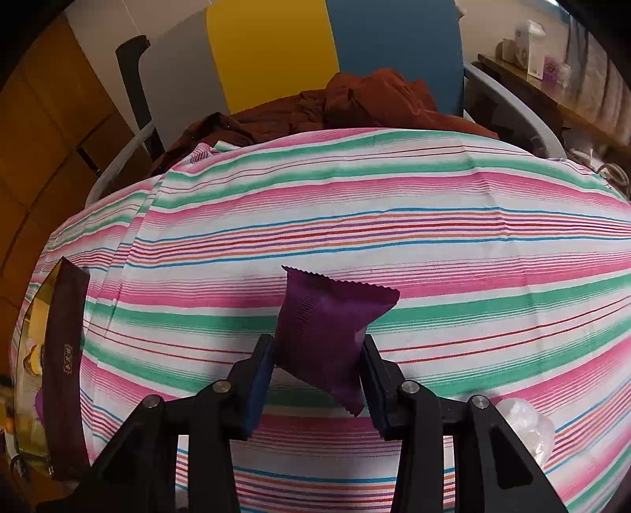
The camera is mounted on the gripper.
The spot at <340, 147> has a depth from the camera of 9 in.
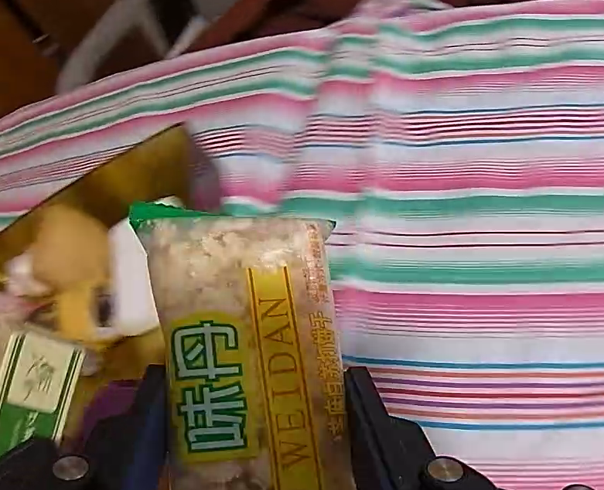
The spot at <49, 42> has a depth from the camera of 46 in.
